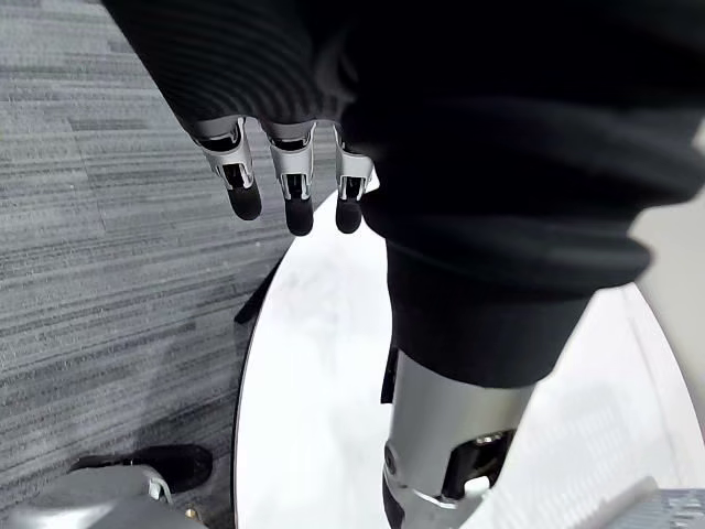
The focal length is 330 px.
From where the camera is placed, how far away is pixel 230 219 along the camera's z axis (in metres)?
0.708

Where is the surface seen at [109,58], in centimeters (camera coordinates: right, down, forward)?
(-52.7, -45.4, 69.6)

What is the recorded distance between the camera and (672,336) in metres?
0.595

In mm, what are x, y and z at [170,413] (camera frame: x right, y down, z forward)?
(-324, 234, 568)

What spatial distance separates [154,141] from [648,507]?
0.999 metres

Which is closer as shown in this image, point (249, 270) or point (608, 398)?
point (608, 398)

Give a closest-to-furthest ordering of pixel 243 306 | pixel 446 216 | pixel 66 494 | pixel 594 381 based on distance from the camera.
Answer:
pixel 446 216 < pixel 66 494 < pixel 594 381 < pixel 243 306

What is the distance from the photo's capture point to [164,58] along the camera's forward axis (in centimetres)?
6.7

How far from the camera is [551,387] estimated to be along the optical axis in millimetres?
413

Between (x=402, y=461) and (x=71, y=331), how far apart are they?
665mm

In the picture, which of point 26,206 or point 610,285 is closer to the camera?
point 610,285

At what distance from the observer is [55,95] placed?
630 mm

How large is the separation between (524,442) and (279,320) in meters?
0.305

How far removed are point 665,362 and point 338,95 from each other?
73.1 centimetres

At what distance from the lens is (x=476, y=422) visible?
0.075 metres

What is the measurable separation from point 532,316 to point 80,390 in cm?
68.9

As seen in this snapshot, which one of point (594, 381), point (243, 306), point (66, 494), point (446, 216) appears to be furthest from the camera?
point (243, 306)

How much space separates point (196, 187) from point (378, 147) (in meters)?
0.740

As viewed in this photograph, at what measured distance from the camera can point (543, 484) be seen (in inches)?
14.27

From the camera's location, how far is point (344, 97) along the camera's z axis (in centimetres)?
6.2

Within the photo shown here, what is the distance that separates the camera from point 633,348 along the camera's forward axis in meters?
0.521

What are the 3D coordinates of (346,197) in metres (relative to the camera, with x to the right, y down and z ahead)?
(-0.008, -0.042, 0.181)
